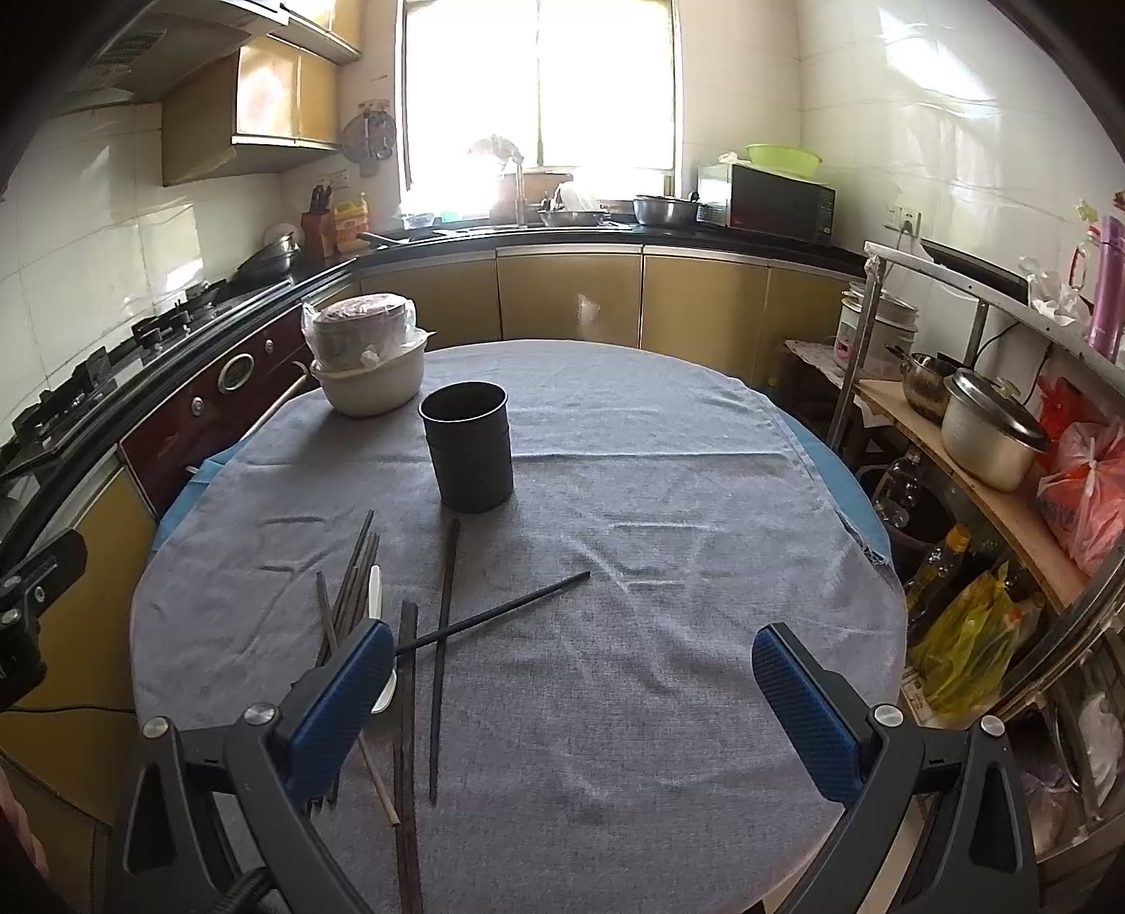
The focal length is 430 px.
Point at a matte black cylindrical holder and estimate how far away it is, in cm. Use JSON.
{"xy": [478, 442], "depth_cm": 36.5}
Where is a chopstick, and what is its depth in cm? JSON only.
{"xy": [455, 528], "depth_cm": 39.0}
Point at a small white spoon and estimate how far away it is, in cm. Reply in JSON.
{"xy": [377, 576], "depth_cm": 34.2}
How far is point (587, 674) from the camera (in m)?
0.279
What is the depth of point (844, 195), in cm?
110.4
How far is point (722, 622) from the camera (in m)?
0.307
